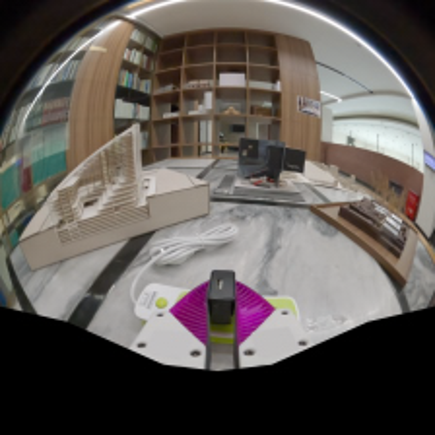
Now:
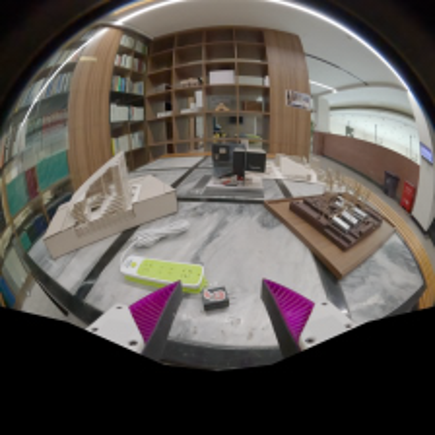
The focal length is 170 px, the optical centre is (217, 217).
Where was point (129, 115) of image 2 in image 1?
[134, 113]
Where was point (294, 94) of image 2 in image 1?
[305, 100]
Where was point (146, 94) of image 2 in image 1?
[153, 93]
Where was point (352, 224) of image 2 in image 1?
[397, 230]
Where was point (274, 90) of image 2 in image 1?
[286, 95]
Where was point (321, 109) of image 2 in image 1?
[325, 119]
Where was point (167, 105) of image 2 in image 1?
[173, 107]
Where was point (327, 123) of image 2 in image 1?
[330, 132]
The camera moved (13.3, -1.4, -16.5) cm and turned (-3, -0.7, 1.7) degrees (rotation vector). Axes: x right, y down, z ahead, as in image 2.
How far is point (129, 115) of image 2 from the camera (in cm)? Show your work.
In image 1: (134, 113)
Lens distortion: too large to triangulate
Depth by eye ~ 204.8 cm
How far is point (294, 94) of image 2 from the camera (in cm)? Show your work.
In image 1: (305, 100)
Lens distortion: too large to triangulate
Depth by eye ~ 210.0 cm
